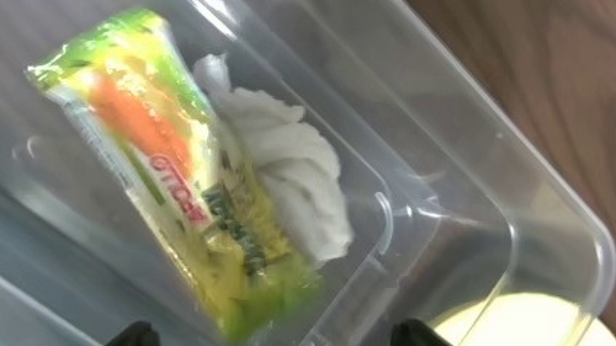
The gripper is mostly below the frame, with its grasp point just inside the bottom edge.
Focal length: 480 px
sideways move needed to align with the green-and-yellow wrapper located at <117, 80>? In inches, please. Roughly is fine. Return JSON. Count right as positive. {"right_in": -2}
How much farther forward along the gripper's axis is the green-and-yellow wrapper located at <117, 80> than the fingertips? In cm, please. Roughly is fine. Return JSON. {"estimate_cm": 10}
